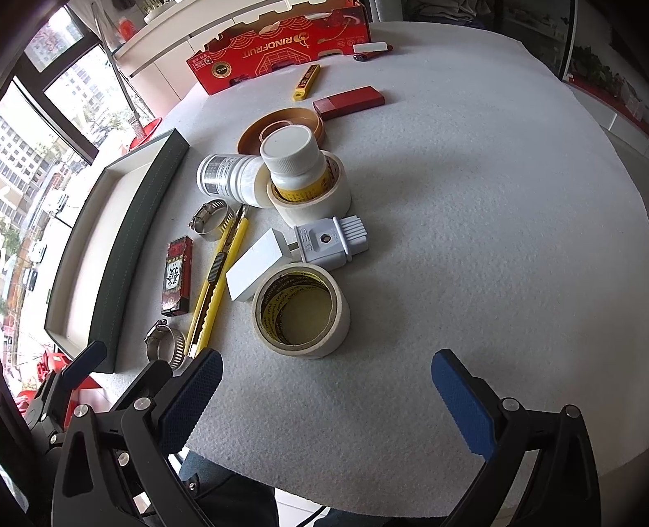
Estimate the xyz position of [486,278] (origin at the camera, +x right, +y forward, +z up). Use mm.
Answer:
(101, 135, -8)

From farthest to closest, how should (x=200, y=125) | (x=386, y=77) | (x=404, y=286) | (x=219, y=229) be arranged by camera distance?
(x=200, y=125), (x=386, y=77), (x=219, y=229), (x=404, y=286)

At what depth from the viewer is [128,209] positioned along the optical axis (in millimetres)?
202

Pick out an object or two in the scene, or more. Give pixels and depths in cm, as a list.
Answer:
- red case (347, 101): 21.7 cm
- white block (257, 264): 15.3 cm
- brown tape roll (251, 137): 22.5 cm
- small yellow cutter (306, 80): 25.9 cm
- grey plug (330, 242): 15.2 cm

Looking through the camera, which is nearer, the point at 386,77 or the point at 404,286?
the point at 404,286

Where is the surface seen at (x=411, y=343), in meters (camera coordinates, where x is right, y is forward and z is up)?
(0.050, 0.133, -0.045)

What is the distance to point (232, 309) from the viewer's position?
0.553 feet

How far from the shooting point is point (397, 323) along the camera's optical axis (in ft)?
0.458

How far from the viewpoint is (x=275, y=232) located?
0.154 meters

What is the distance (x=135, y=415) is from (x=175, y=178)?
28.6cm

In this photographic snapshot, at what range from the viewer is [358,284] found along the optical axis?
6.09 inches

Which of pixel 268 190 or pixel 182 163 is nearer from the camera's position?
pixel 268 190

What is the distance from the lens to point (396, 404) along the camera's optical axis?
12.1cm

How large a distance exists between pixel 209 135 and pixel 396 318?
1.024 ft

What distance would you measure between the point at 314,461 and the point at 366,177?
0.199 m

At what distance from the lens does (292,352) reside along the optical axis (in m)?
0.117

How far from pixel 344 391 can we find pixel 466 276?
101mm

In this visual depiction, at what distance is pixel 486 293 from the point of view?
0.132 metres
